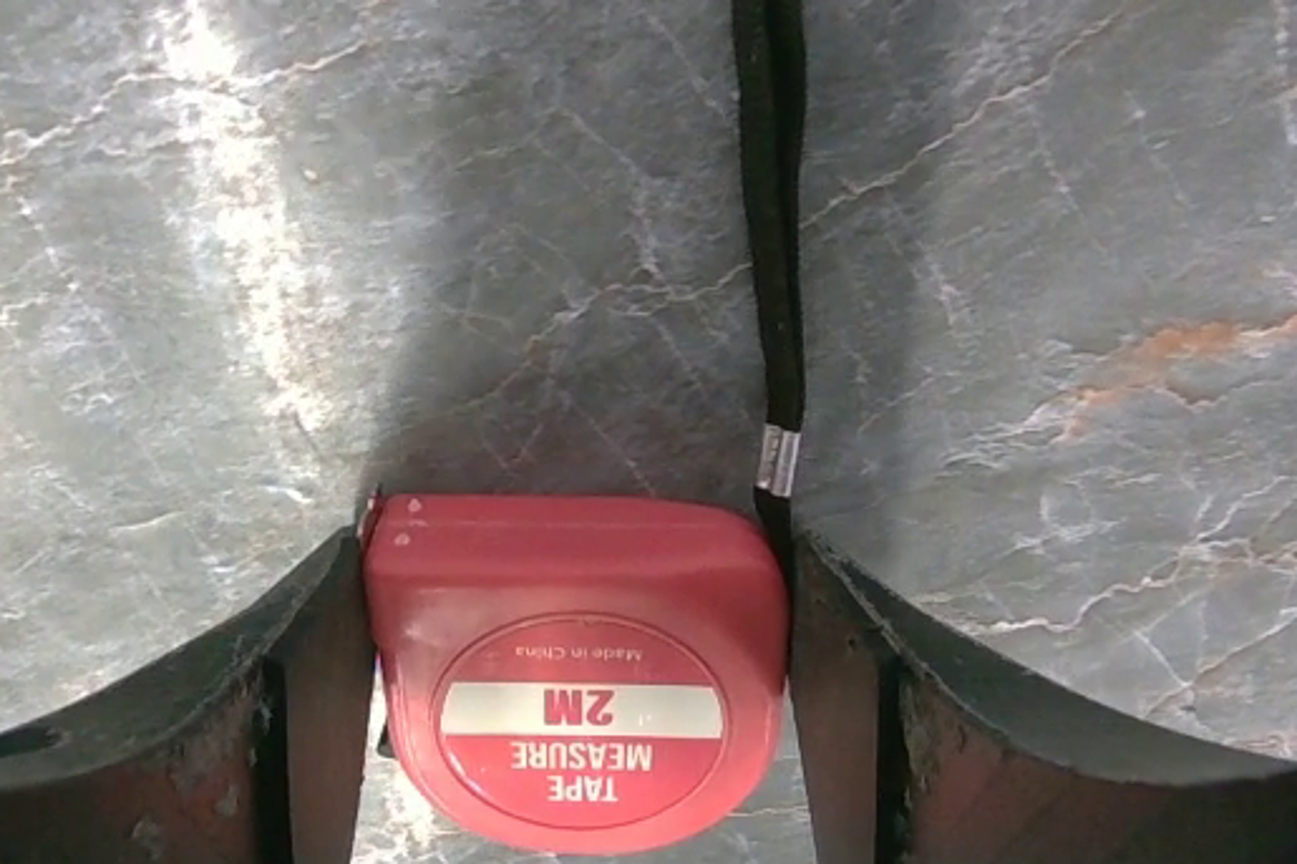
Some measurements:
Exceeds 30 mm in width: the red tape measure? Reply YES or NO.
YES.

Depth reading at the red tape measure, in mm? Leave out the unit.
137

